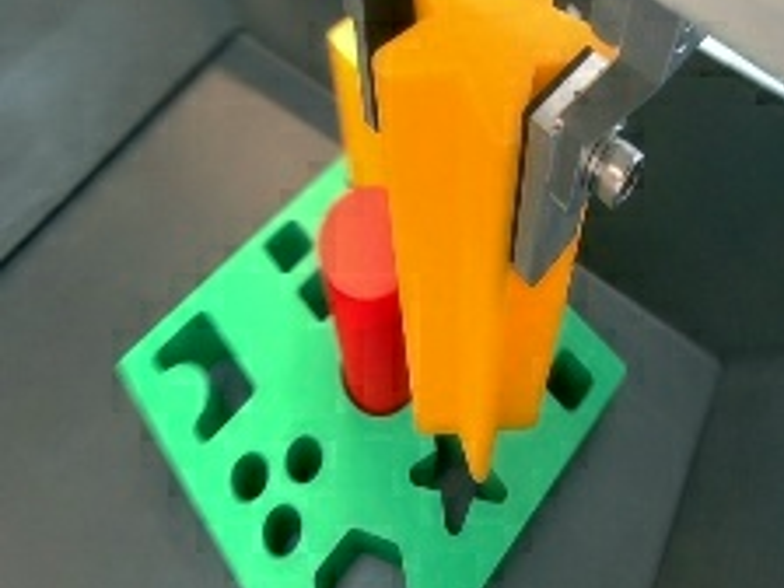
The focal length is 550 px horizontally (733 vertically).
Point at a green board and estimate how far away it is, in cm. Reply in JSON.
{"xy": [253, 337], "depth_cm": 35.1}
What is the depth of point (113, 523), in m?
0.350
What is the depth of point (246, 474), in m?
0.329
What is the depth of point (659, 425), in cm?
38.5
